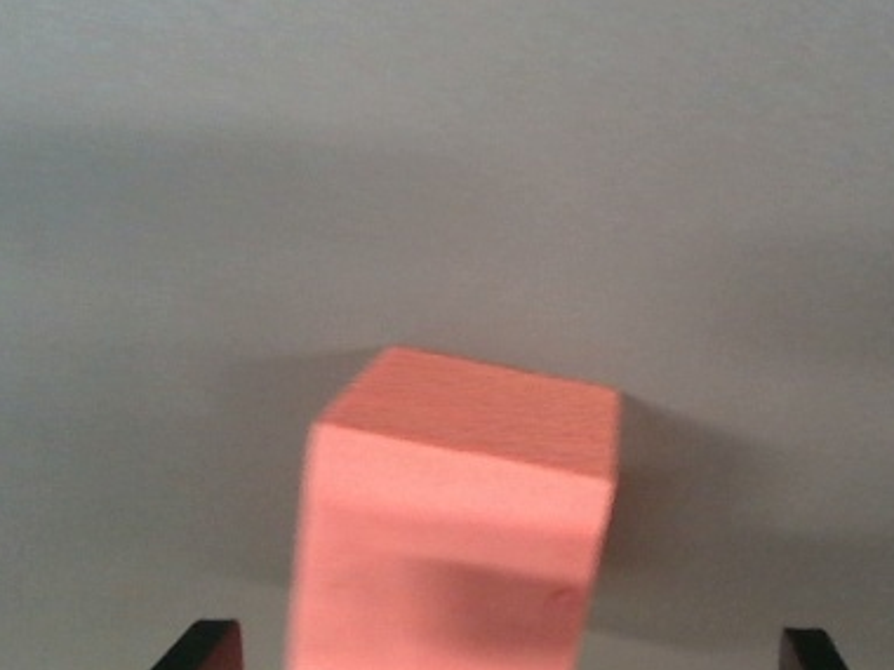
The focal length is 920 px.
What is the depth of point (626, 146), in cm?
21.7
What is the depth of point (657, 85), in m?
0.213
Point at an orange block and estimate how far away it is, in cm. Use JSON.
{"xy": [457, 541], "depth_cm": 17.9}
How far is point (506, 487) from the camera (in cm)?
17.6
